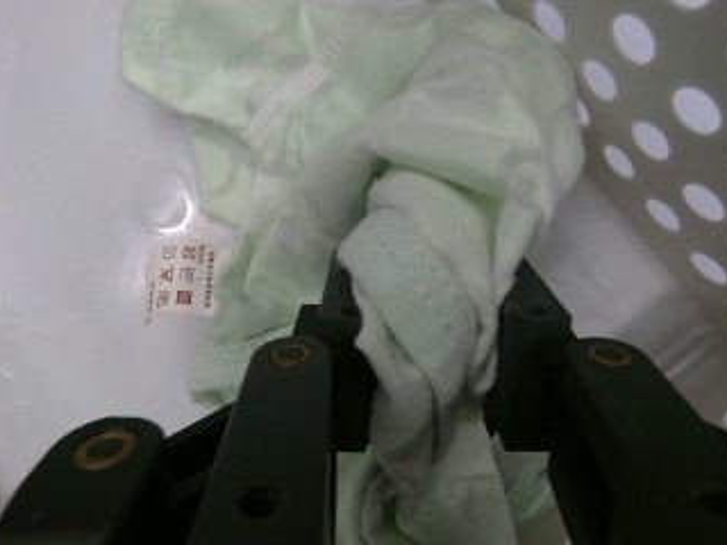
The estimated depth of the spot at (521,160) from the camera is 85mm.
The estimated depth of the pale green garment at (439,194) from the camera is 88mm.
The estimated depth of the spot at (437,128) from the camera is 90mm.
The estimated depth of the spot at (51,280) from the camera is 187mm.
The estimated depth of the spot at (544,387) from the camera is 82mm.
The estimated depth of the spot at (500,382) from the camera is 84mm.
